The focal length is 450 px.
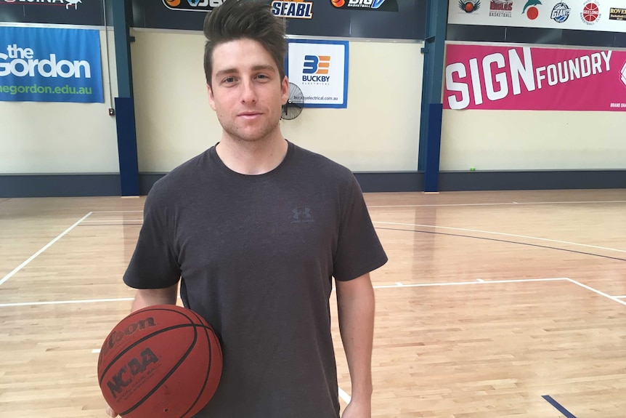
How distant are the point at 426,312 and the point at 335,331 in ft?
2.46

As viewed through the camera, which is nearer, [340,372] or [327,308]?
[327,308]

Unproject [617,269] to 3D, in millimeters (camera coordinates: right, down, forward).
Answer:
(2914, 577, 4340)

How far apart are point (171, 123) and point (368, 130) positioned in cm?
360

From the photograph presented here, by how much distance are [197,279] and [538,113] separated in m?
9.59

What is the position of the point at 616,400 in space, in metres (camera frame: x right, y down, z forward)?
(1.55, 0.98, 2.32)

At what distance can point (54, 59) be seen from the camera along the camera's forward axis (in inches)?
294

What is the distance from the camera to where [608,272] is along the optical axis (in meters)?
4.25

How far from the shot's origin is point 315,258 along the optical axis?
1002mm

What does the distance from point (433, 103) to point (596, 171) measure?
12.7 ft

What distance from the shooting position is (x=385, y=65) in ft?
27.8

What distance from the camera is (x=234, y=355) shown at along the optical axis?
3.35ft

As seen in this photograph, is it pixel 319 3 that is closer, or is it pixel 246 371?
pixel 246 371

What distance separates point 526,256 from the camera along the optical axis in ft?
15.5

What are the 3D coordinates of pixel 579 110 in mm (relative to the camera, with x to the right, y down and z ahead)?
(5414, -2004, 9203)

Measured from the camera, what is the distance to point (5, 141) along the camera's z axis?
7.53 meters

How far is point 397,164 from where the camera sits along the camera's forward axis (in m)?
8.88

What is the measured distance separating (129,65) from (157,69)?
47 cm

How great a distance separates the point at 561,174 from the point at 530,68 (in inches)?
86.8

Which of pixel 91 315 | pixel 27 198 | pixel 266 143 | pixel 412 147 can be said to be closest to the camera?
pixel 266 143

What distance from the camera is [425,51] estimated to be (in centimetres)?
852

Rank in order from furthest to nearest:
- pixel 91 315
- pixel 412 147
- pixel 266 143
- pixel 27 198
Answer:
pixel 412 147
pixel 27 198
pixel 91 315
pixel 266 143

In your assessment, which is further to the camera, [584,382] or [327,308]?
[584,382]
